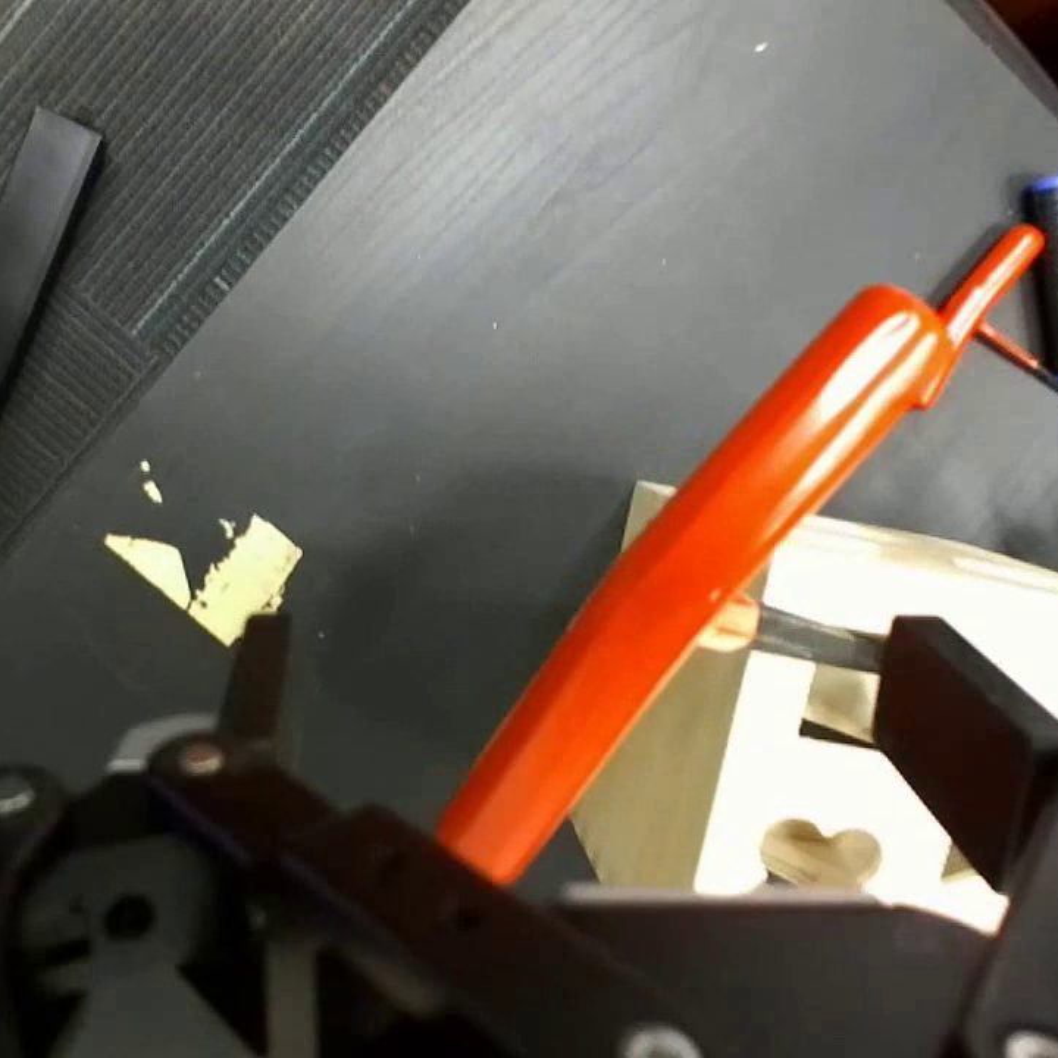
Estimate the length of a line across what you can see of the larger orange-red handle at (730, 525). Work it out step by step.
Real size ≈ 1.9 cm
Endpoints: (683, 483), (769, 559)
Size in pixels = sqrt((769 - 683)^2 + (559 - 483)^2) = 115 px
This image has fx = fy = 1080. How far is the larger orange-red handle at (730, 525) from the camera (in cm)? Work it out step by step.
Depth = focal length * real size / size in pixels = 1080 * 1.9 / 115 = 17.8 cm
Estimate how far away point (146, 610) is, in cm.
42.9
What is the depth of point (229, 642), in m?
0.432
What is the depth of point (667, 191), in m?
0.410
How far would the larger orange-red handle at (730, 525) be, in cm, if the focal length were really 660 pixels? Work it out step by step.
Depth = focal length * real size / size in pixels = 660 * 1.9 / 115 = 10.9 cm
